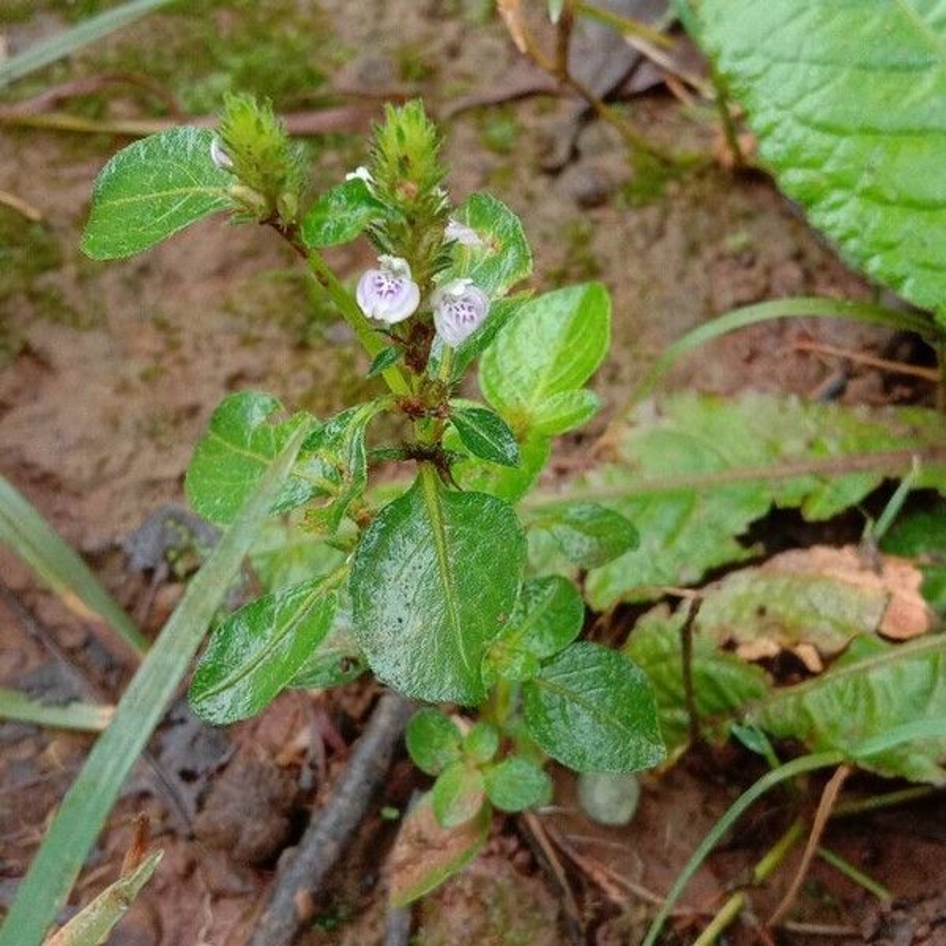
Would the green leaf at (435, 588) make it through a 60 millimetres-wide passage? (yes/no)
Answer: Yes.
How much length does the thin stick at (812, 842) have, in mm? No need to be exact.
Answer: About 32 millimetres.
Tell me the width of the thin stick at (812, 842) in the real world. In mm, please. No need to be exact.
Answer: About 2 millimetres.
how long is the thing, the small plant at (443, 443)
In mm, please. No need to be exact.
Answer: About 116 millimetres.
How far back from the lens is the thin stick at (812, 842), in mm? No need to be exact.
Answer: About 308 millimetres.
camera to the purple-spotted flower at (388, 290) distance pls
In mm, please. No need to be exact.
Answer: About 236 millimetres.
